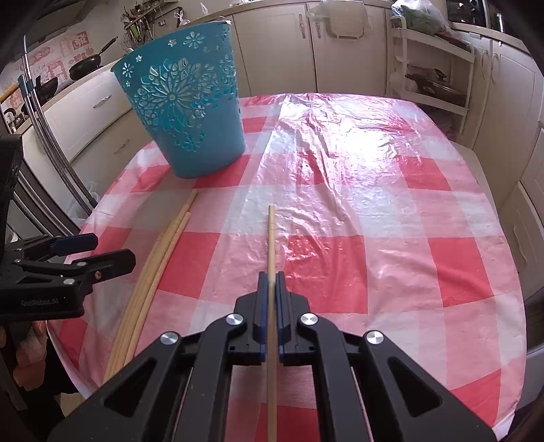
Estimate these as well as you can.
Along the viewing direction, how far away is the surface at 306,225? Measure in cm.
15.5 centimeters
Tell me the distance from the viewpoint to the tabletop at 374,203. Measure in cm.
15.7 centimeters
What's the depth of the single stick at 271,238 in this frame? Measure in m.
0.152 meters
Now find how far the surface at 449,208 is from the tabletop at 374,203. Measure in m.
0.078 meters
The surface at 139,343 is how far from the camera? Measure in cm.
11.0 centimeters
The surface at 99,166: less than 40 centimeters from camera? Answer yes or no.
No
